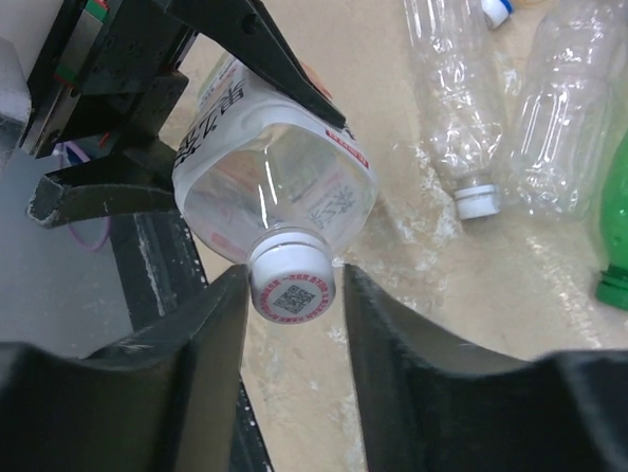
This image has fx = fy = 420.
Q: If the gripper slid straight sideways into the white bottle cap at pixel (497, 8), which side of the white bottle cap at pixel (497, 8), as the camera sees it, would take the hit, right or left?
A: Left.
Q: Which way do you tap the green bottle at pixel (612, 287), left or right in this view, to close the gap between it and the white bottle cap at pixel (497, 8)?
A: Left.
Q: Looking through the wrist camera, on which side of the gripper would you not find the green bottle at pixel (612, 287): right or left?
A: Left.
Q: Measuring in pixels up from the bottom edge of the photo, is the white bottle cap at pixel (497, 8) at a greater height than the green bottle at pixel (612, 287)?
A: Yes.
